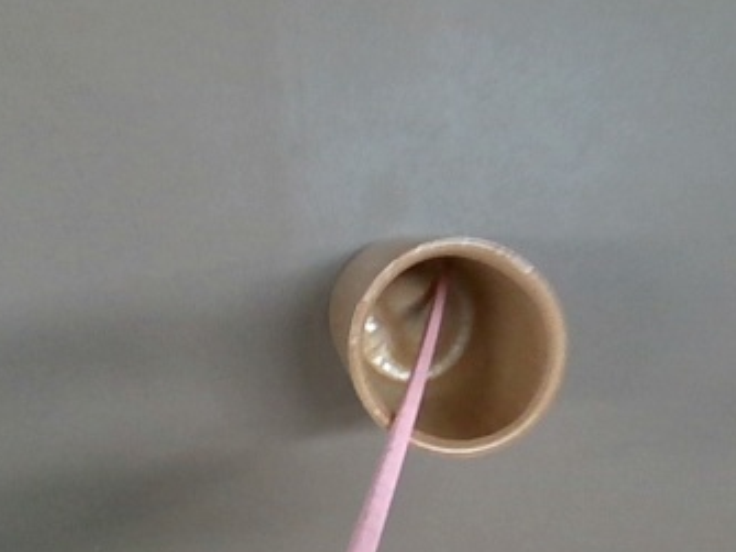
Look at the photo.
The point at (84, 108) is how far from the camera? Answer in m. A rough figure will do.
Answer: around 0.41 m
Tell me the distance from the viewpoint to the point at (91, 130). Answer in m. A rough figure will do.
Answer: around 0.41 m
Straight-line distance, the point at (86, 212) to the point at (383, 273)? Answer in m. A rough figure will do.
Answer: around 0.17 m
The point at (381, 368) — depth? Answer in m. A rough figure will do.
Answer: around 0.40 m
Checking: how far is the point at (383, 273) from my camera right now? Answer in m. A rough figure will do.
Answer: around 0.31 m
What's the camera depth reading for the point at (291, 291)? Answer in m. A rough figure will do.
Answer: around 0.42 m
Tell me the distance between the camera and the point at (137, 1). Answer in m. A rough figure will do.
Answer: around 0.41 m
